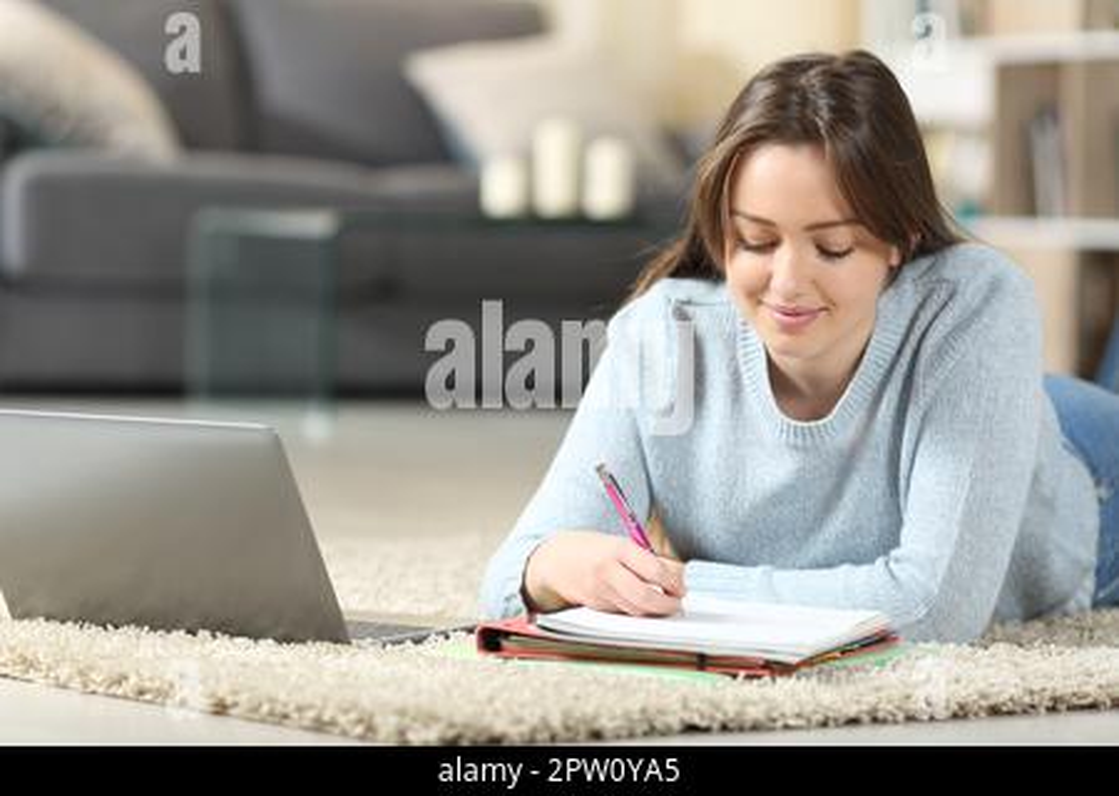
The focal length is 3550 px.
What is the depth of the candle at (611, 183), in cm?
699.5
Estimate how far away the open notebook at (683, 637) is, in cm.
237.9
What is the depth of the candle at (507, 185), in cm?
696.4
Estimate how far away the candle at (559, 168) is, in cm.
710.0
